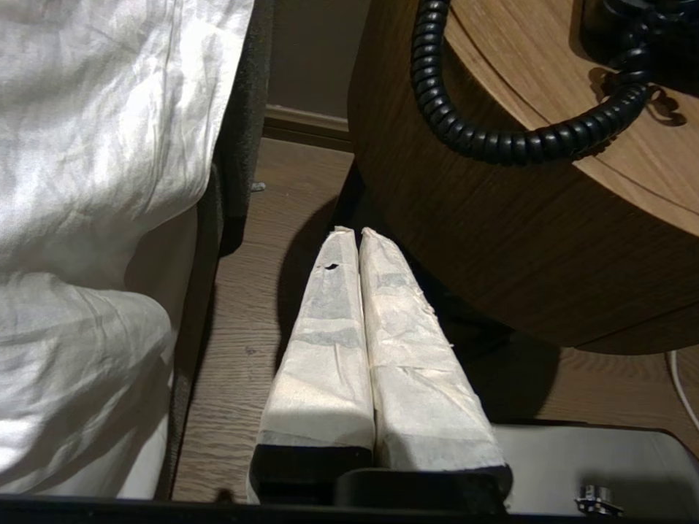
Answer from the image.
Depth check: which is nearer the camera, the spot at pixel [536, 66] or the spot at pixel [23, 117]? the spot at pixel [23, 117]
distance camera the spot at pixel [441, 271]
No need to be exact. approx. 35 cm
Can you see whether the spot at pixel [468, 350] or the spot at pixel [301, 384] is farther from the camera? the spot at pixel [468, 350]
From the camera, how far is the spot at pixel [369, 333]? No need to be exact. approx. 10 cm
